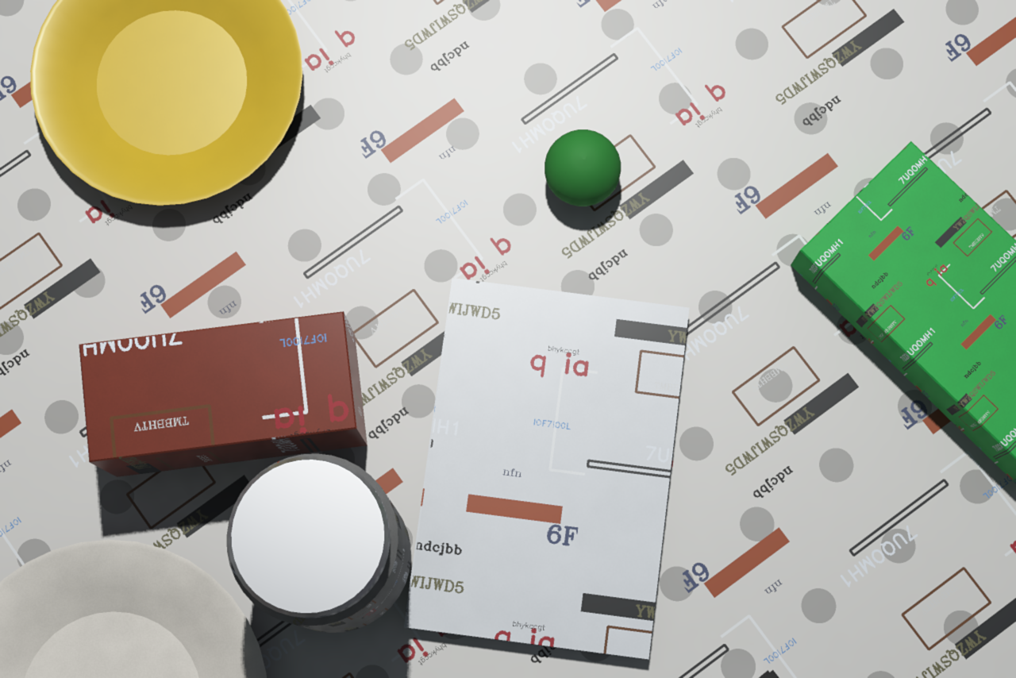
What's the as-the-crow-flies distance from the ball @ (583,167) to the box @ (222,394)? Use centimetres.
23.1 cm.
Estimate depth: the jar @ (318,544). Use centimetres.
92.4 cm.
what is distance of the ball @ (583,167) to the camera
Use centimetres.
105.8 cm.
Please report the distance between the lens and the plate @ (165,92). Use centimetres.
110.7 cm.
Depth to the point at (289,498), please. Use centimetres.
92.8 cm.
The jar @ (318,544) from the plate @ (165,92), distance? Use centimetres.
31.8 cm.
